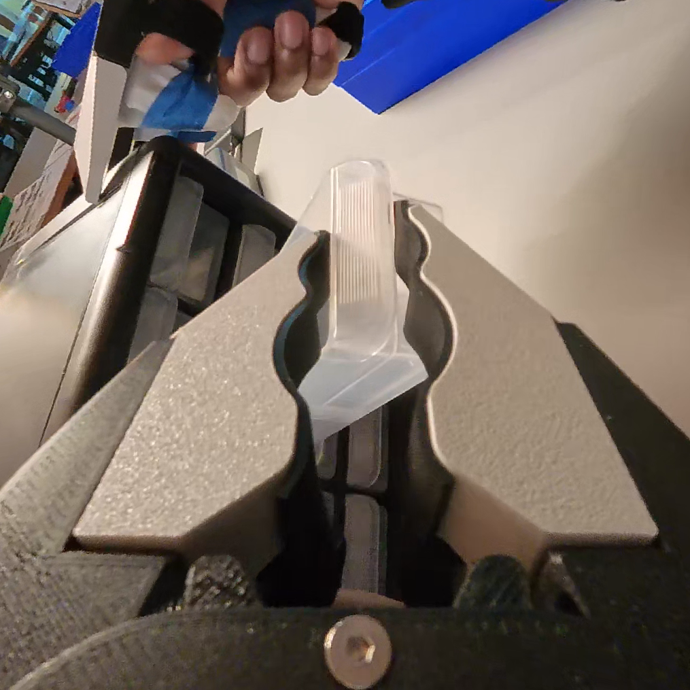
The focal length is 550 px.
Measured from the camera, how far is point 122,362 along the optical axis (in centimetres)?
20.7

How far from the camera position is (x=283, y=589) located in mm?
255

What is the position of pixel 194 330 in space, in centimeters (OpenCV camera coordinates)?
(-2.6, -0.4, 9.6)

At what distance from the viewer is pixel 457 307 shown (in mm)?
100

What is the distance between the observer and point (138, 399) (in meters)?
0.08

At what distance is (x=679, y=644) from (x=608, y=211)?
1.004 ft

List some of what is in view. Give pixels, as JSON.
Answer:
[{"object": "see-through little drawer", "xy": [359, 308]}]

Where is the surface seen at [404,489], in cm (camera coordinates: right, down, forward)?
(3.4, 7.9, 32.7)

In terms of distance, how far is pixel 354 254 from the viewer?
0.453ft

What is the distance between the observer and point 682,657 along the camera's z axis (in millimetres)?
57

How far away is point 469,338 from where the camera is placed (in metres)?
0.09

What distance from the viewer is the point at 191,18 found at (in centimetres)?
23.2
